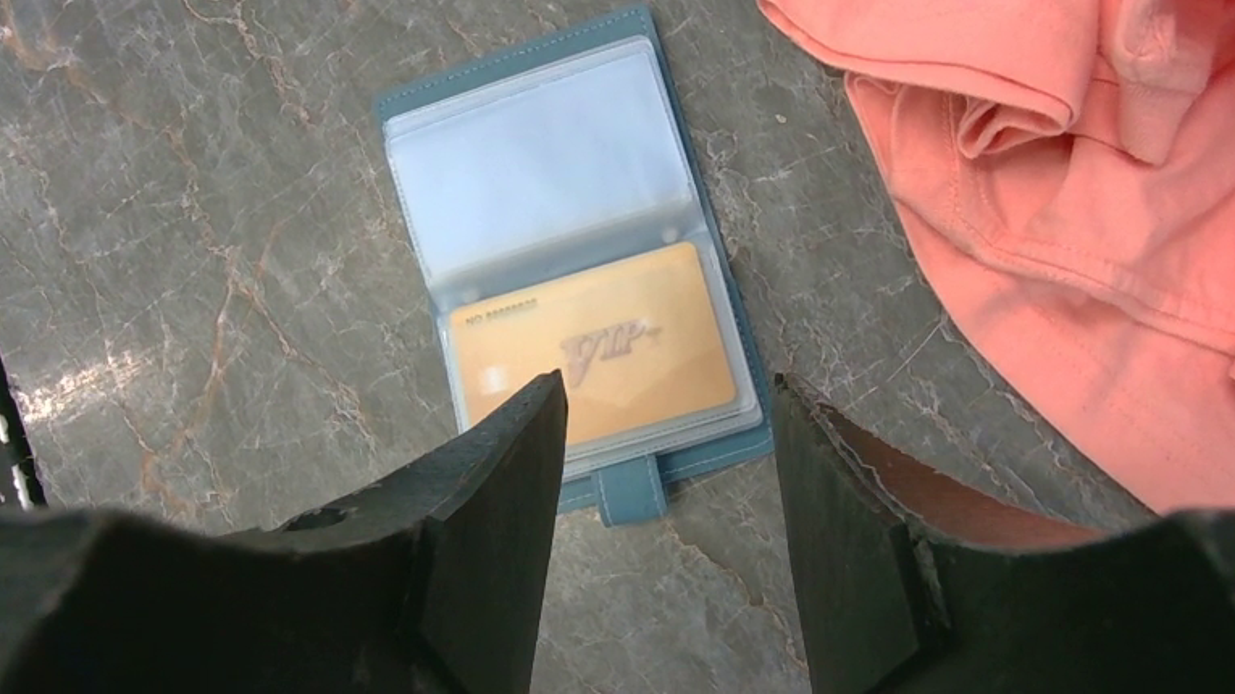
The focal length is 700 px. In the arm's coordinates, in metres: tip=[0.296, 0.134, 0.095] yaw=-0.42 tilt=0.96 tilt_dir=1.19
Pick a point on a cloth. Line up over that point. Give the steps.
Cloth: at (1137, 92)
Going straight down, the gripper lands at: (682, 377)
Error right in the image: about 0.121 m
Error up in the image: about 0.075 m
Image right, in the arm's axes = (cos(yaw), sin(yaw)) = (cos(-0.42), sin(-0.42)) = (0.913, -0.408)
Image up, in the arm's axes = (-sin(yaw), cos(yaw)) = (0.408, 0.913)
Move = error right * image right + error up * image up = 0.121 * (0.913, -0.408) + 0.075 * (0.408, 0.913) = (0.141, 0.019) m
New position = tip + move = (0.296, 0.134) + (0.141, 0.019) = (0.437, 0.153) m
Distance to move = sqrt(0.141^2 + 0.019^2) = 0.142 m
Lined up already (within 0.02 m)? 0.142 >= 0.02, so no
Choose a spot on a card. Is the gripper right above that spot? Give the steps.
Card: at (614, 323)
Going straight down, the gripper lands at: (682, 377)
Error right in the image: about -0.022 m
Error up in the image: about 0.018 m
Image right, in the arm's axes = (cos(yaw), sin(yaw)) = (cos(-0.42), sin(-0.42)) = (0.913, -0.408)
Image up, in the arm's axes = (-sin(yaw), cos(yaw)) = (0.408, 0.913)
Move = error right * image right + error up * image up = -0.022 * (0.913, -0.408) + 0.018 * (0.408, 0.913) = (-0.013, 0.025) m
New position = tip + move = (0.296, 0.134) + (-0.013, 0.025) = (0.283, 0.159) m
Distance to move = sqrt((-0.013)^2 + 0.025^2) = 0.028 m
Lined up (within 0.02 m)? 0.028 >= 0.02, so no
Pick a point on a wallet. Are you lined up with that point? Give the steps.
Wallet: at (551, 192)
Going straight down, the gripper lands at: (682, 377)
Error right in the image: about -0.043 m
Error up in the image: about 0.061 m
Image right, in the arm's axes = (cos(yaw), sin(yaw)) = (cos(-0.42), sin(-0.42)) = (0.913, -0.408)
Image up, in the arm's axes = (-sin(yaw), cos(yaw)) = (0.408, 0.913)
Move = error right * image right + error up * image up = -0.043 * (0.913, -0.408) + 0.061 * (0.408, 0.913) = (-0.014, 0.073) m
New position = tip + move = (0.296, 0.134) + (-0.014, 0.073) = (0.282, 0.207) m
Distance to move = sqrt((-0.014)^2 + 0.073^2) = 0.074 m
Lined up (within 0.02 m)? 0.074 >= 0.02, so no
